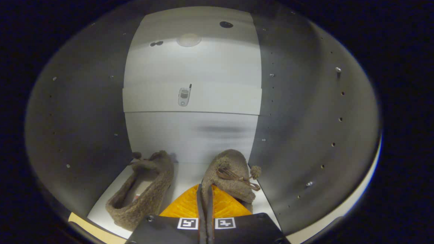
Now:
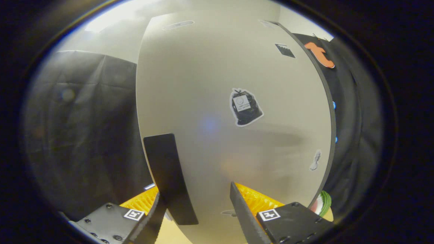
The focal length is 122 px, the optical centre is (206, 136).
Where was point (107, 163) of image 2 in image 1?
out of view
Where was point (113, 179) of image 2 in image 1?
out of view
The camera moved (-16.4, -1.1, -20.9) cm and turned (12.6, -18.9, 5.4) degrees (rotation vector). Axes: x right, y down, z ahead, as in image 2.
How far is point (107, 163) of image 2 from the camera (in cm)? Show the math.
Same point in image 1: out of view, so can't triangulate
Depth ~ 53.7 cm
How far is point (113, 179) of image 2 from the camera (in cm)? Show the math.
Same point in image 1: out of view, so can't triangulate
Depth ~ 54.8 cm
